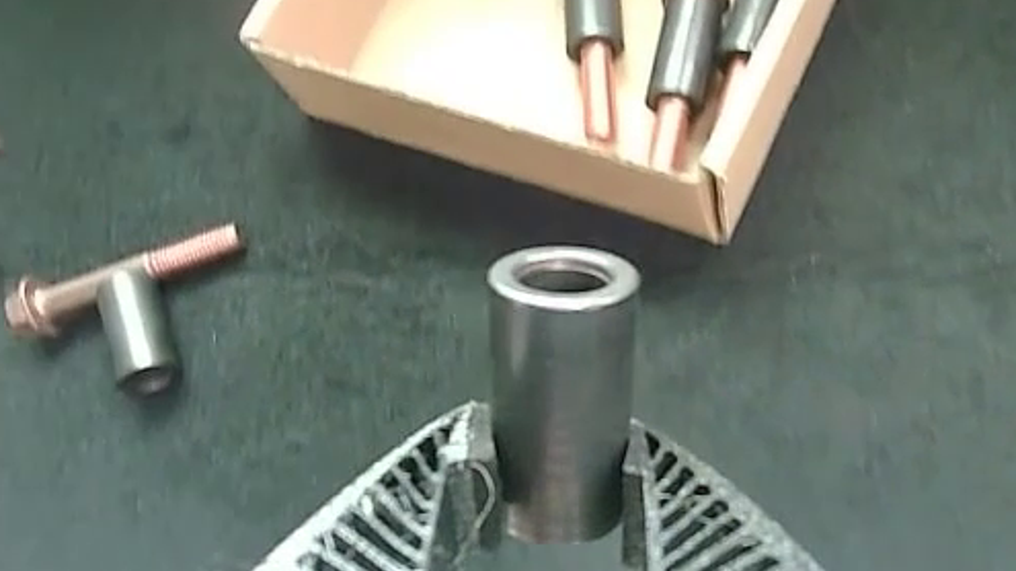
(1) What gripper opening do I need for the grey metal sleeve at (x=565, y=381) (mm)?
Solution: Approx. 18 millimetres
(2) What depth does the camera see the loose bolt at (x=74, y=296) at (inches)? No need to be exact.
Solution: Approx. 12 inches
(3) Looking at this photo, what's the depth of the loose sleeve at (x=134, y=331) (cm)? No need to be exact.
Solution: Approx. 28 centimetres
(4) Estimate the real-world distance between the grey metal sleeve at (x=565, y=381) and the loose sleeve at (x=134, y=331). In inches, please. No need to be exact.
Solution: Approx. 8 inches
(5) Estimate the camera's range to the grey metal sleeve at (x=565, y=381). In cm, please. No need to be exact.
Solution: Approx. 12 centimetres
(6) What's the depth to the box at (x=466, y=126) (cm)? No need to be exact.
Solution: Approx. 27 centimetres
